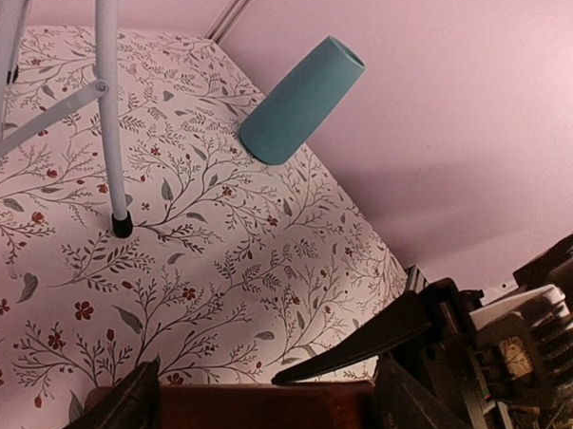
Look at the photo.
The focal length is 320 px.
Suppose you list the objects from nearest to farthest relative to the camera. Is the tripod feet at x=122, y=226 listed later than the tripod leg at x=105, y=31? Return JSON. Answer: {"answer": "yes"}
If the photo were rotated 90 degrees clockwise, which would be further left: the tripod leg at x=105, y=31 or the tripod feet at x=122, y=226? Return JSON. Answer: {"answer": "the tripod feet"}
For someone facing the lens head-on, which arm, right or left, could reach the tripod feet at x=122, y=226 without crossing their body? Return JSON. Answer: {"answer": "right"}
